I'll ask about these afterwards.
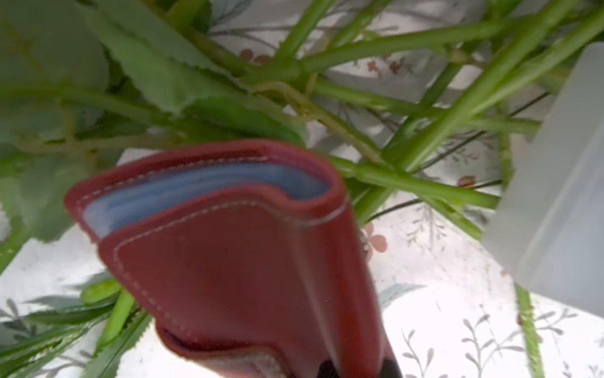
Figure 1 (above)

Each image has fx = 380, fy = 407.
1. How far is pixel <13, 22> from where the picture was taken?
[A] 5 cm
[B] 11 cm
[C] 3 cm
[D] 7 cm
[B] 11 cm
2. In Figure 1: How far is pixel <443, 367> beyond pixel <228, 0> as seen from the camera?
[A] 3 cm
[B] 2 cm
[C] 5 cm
[C] 5 cm
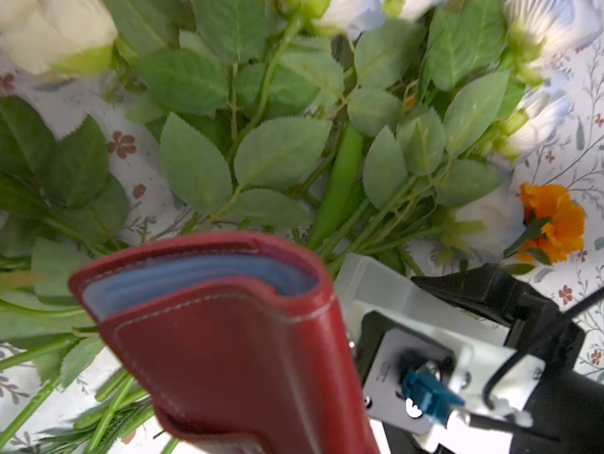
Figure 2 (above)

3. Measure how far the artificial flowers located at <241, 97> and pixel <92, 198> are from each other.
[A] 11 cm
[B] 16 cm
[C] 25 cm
[A] 11 cm
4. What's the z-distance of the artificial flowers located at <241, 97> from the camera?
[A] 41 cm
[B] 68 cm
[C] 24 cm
[C] 24 cm
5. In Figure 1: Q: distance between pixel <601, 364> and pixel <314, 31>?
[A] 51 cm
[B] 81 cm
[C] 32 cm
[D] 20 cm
[D] 20 cm
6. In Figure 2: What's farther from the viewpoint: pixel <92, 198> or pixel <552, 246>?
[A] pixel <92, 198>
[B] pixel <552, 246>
[B] pixel <552, 246>
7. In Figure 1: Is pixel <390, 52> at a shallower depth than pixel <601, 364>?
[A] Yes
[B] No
[A] Yes
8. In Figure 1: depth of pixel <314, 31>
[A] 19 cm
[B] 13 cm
[B] 13 cm
